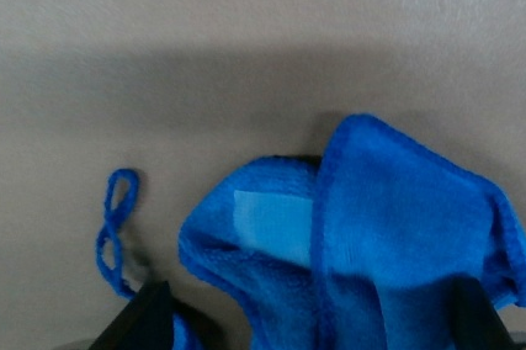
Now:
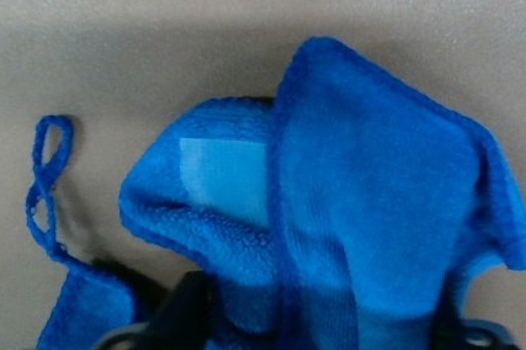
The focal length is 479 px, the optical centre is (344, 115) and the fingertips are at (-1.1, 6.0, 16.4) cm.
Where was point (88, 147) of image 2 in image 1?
[150, 195]
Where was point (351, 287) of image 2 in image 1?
[383, 323]
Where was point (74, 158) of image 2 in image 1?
[138, 205]
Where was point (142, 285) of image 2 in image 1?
[193, 317]
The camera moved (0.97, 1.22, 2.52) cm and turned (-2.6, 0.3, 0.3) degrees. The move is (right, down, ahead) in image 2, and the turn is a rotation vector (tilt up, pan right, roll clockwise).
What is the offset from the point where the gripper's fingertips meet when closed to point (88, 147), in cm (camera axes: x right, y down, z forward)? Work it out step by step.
Match in image 1: (150, 195)
Lens distortion: small
Corrected for the turn = (150, 195) rotated by (2.6, -0.3, -0.3) degrees = (149, 174)
Parallax in x = 149 - 88 = 61 px
Pixels from centre = 149 - 344 = -195 px
Depth = (focal length * move right - pixels from centre * move ahead) / parallax = (479 * 0.97 - (-195) * 2.52) / 61 = (464.63 - (-491.4)) / 61 = 956.03 / 61 = 15.7 cm
Right of the camera = (x - centre x) * depth / focal length = (88 - 344) * 15.7 / 479 = -8.4 cm
Down from the camera = (y - centre y) * depth / focal length = (147 - 115) * 15.7 / 479 = 1.0 cm
Offset = (right, down, depth) - fingertips = (-8.4, 1.0, 15.7) - (-1.1, 6.0, 16.4) = (-7.3, -5.0, -0.7) cm
Between the fingers? no
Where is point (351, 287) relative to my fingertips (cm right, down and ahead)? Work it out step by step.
Match in image 1: (383, 323)
Lens distortion: small
Corrected for the turn = (383, 323) rotated by (2.6, -0.3, -0.3) degrees = (381, 297)
Parallax in x = 381 - 351 = 30 px
Pixels from centre = 381 - 344 = 37 px
Depth = (focal length * move right - pixels from centre * move ahead) / parallax = (479 * 0.97 - 37 * 2.52) / 30 = (464.63 - 93.24) / 30 = 371.39 / 30 = 12.4 cm
Right of the camera = (x - centre x) * depth / focal length = (351 - 344) * 12.4 / 479 = 0.2 cm
Down from the camera = (y - centre y) * depth / focal length = (287 - 115) * 12.4 / 479 = 4.5 cm
Offset = (right, down, depth) - fingertips = (0.2, 4.5, 12.4) - (-1.1, 6.0, 16.4) = (1.3, -1.5, -4.0) cm
Between the fingers? no
